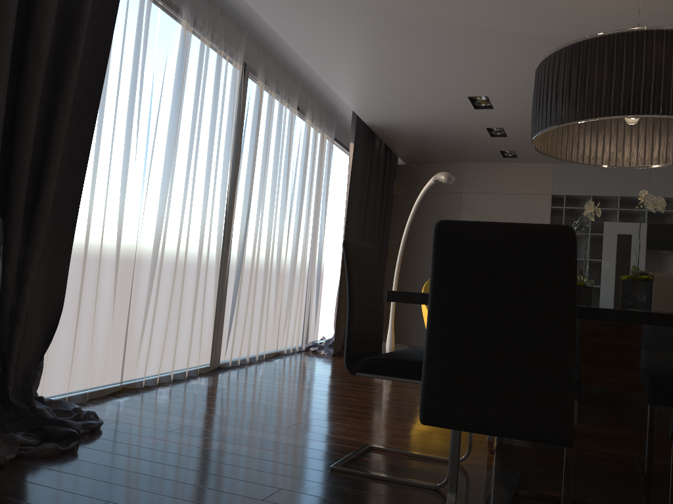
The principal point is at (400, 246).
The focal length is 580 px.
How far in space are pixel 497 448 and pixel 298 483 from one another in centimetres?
80

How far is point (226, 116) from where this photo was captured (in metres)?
4.39

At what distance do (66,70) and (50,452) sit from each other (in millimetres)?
1675

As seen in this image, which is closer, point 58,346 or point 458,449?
point 458,449

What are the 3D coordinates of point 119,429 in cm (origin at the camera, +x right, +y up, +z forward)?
(-132, -87, 273)

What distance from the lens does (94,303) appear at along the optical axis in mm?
3166

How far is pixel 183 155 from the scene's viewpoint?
390cm

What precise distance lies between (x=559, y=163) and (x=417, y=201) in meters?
2.70

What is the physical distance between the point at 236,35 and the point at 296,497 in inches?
141

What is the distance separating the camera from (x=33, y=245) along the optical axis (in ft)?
8.40

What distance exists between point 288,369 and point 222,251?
1.17 meters

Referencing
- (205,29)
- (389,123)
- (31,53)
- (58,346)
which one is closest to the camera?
(31,53)

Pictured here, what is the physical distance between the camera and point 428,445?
9.43ft

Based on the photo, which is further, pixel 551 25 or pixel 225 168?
pixel 225 168

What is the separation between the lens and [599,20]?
3.54 meters

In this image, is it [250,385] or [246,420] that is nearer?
[246,420]

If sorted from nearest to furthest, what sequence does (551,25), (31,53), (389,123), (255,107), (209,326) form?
(31,53) < (551,25) < (209,326) < (255,107) < (389,123)

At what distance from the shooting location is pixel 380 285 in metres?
2.74

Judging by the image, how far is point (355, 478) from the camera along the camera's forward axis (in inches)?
91.0

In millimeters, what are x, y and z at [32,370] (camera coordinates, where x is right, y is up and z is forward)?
(-1651, -559, 2596)

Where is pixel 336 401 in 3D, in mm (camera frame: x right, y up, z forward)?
(-418, -1012, 3768)

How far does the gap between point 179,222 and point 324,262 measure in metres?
2.91

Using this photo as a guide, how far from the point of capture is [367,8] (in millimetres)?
3635
